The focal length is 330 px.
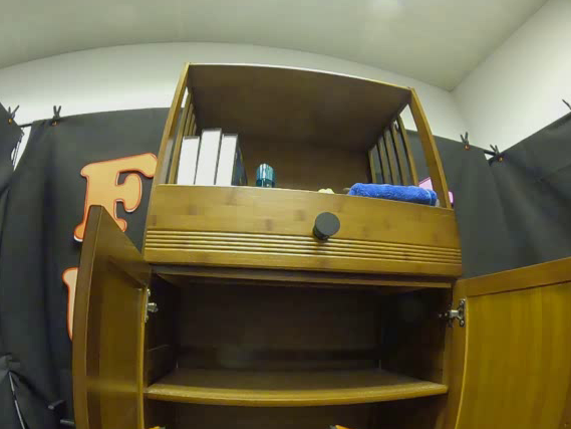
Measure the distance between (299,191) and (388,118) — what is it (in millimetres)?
564

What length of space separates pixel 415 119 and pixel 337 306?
611 millimetres

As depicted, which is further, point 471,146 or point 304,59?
point 304,59

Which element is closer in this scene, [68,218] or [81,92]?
[68,218]

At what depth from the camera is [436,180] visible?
0.65 meters

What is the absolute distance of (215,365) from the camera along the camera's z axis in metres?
0.72

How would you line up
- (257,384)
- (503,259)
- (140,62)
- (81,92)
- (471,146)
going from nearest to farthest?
(257,384), (503,259), (471,146), (81,92), (140,62)

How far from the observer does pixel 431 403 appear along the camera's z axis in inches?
19.31

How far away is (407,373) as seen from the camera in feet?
2.01

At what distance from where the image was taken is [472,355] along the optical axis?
423 mm

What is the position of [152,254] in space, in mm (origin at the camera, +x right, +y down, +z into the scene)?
(-209, 66, 470)

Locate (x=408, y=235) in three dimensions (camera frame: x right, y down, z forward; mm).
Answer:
(222, 35, 548)

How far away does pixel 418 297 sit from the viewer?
0.65 meters

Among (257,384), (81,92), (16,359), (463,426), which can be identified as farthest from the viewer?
(81,92)

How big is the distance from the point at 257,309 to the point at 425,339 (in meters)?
0.43

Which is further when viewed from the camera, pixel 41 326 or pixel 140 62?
pixel 140 62

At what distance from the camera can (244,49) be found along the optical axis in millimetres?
2167

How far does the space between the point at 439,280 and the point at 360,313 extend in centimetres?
35.2

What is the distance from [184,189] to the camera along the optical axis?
536 millimetres

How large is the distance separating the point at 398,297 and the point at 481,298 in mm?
320

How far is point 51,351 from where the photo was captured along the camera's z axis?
0.77 meters

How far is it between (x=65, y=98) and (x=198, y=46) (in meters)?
1.03

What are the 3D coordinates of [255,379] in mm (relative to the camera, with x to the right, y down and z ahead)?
(-58, 389, 587)
